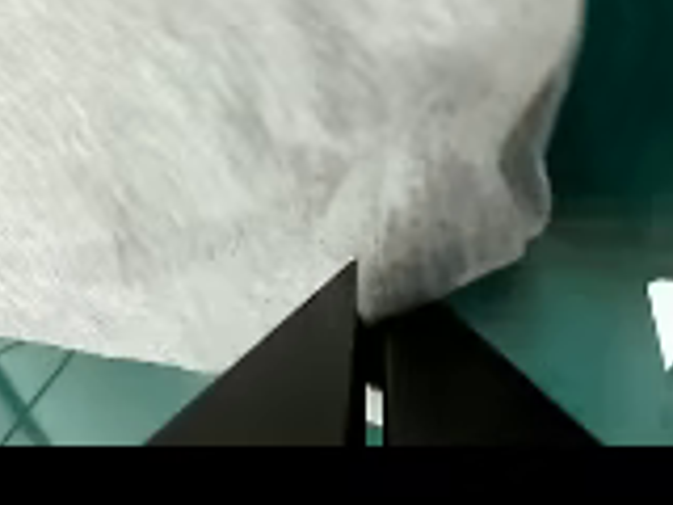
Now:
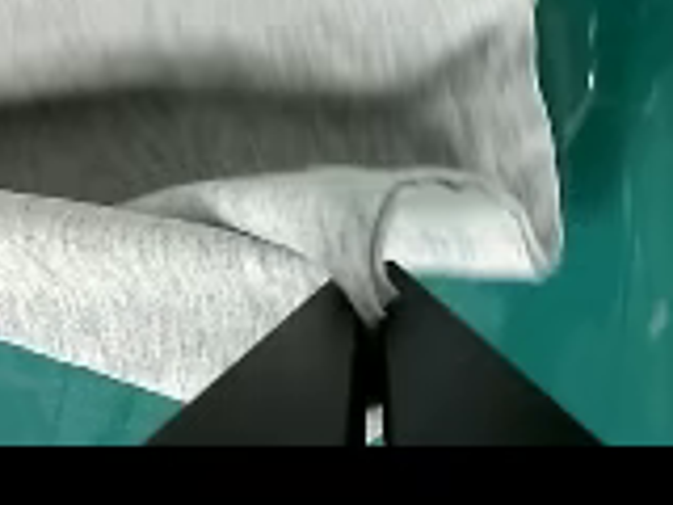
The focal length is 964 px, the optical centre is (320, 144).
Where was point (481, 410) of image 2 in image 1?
on the gripper
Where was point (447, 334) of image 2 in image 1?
on the gripper
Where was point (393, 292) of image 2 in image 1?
on the gripper
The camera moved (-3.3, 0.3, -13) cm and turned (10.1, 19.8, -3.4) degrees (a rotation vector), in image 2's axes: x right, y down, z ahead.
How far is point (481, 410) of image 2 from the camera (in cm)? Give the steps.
In image 1: it moves with the camera, so can't triangulate
Depth by eye ~ 11.3 cm
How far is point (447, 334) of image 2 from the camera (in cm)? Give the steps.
In image 1: it moves with the camera, so can't triangulate
Depth by eye ~ 13.6 cm
